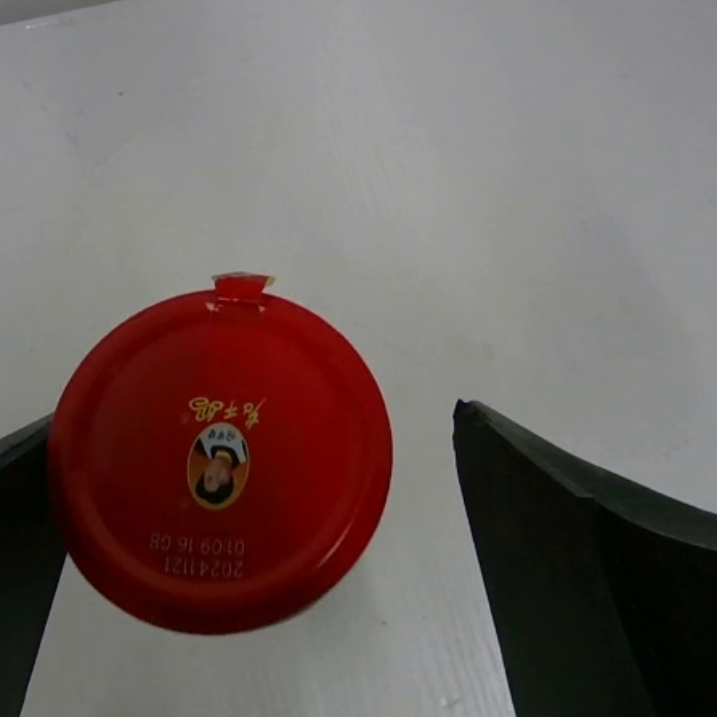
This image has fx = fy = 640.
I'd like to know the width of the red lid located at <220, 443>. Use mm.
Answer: About 63 millimeters across.
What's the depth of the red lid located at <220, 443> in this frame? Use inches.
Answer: It's about 4.6 inches away.
